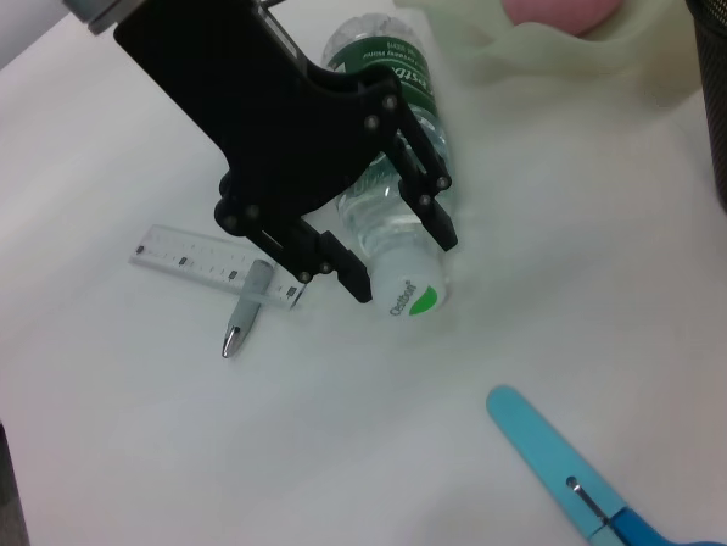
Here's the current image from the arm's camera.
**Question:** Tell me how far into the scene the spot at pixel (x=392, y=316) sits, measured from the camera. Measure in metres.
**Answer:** 0.353 m from the camera.

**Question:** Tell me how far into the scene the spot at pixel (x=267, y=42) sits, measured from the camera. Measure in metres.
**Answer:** 0.221 m from the camera.

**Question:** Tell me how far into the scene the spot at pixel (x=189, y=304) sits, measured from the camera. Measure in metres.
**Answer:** 0.423 m from the camera.

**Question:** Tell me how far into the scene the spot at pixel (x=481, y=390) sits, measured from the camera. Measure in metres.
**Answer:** 0.310 m from the camera.

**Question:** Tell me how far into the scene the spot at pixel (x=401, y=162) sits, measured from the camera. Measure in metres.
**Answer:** 0.283 m from the camera.

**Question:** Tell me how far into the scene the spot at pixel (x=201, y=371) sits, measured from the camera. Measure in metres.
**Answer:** 0.388 m from the camera.

